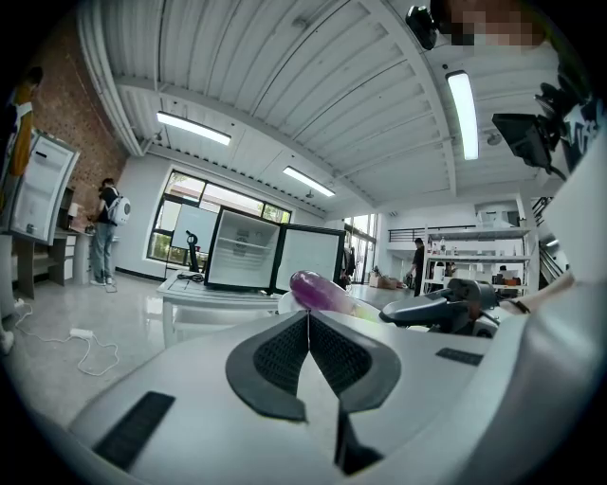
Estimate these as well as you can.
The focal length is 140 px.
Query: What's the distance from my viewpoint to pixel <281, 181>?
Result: Approx. 3.46 m
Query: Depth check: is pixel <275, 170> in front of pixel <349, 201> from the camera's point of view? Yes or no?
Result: Yes
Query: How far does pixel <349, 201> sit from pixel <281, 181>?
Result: Approx. 1.92 m
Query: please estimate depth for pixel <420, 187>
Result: Approx. 2.47 m
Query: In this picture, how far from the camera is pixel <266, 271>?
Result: Approx. 1.00 m
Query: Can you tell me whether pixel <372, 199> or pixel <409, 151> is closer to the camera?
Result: Pixel <409, 151>
